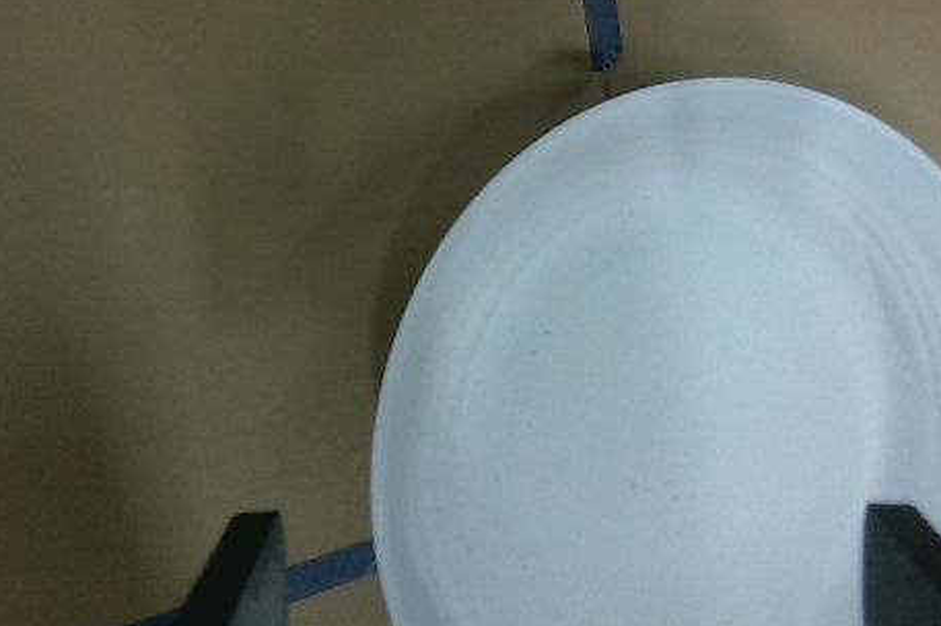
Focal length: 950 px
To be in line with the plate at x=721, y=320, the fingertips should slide 54 mm right.
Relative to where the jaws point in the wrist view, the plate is 5 mm up.
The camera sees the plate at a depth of 282 mm.
